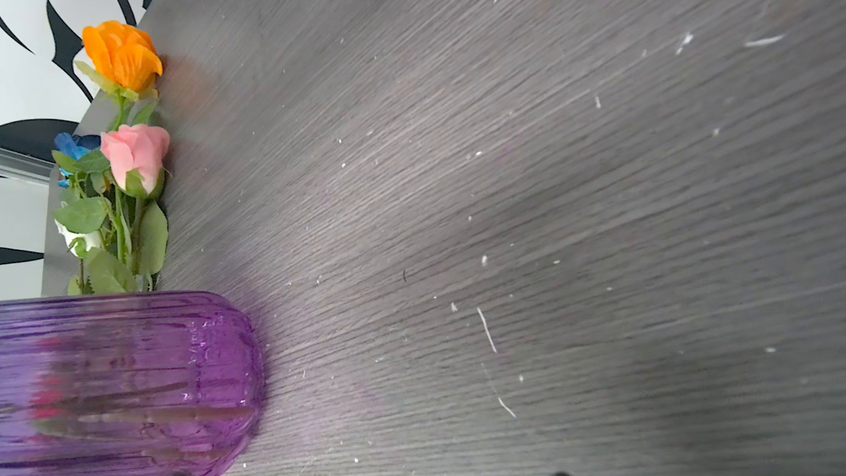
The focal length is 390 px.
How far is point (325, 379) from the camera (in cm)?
19.8
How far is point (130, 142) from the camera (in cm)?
33.3
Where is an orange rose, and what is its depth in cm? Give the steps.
Position in the image: (119, 46)
Opposite edges: (109, 79), (134, 27)
Size in pixels = sqrt((134 - 109)^2 + (79 - 27)^2) = 58 px
Physical size ≈ 5.3 cm
Depth = focal length * physical size / size in pixels = 390 * 5.3 / 58 = 35.6 cm
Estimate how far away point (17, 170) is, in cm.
68.4
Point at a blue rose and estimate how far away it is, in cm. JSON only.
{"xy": [76, 145], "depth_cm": 40.4}
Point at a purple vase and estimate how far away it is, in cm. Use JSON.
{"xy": [30, 402], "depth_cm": 16.6}
